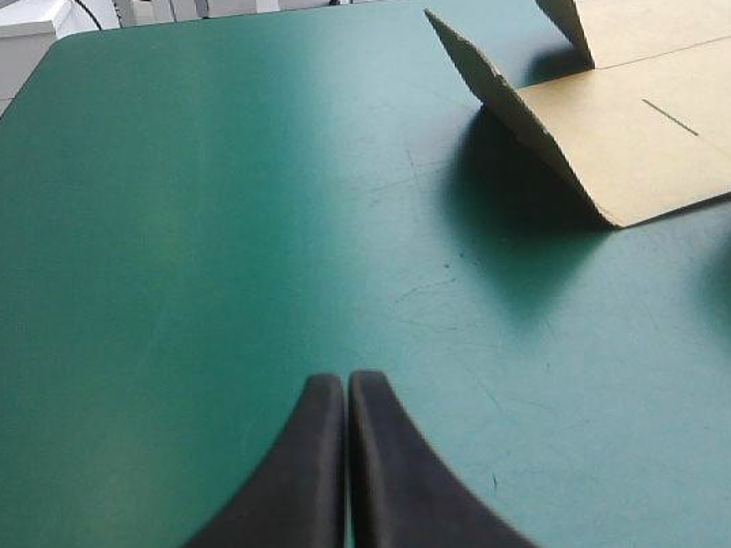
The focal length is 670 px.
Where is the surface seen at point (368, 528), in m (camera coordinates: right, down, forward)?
(0.000, 0.031, 0.083)

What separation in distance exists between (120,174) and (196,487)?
0.28m

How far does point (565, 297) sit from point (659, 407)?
0.08 metres

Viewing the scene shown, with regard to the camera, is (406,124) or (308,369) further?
(406,124)

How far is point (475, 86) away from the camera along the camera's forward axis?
20.47 inches

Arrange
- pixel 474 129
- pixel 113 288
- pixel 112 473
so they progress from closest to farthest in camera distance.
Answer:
pixel 112 473 < pixel 113 288 < pixel 474 129

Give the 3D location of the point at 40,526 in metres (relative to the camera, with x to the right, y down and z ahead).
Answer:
(-0.144, 0.112, 0.301)

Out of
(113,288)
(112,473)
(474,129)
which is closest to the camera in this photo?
(112,473)

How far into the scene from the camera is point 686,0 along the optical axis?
2.144 ft

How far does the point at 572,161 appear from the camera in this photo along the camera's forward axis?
47.6cm

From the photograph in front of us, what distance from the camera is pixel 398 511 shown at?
0.250ft

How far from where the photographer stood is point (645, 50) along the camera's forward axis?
0.59 metres

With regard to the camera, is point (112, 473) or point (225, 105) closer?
point (112, 473)

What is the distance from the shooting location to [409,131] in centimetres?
52.1

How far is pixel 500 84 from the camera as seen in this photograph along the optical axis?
446 millimetres

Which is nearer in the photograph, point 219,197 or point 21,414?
point 21,414

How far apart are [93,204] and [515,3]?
0.46 metres

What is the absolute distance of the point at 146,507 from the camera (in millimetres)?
305

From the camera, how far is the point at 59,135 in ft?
1.82

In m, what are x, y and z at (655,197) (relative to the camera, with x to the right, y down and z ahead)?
(0.185, -0.049, 0.440)

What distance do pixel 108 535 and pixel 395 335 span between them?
16.8 centimetres

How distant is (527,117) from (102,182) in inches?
12.19

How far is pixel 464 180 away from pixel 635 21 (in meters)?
0.29
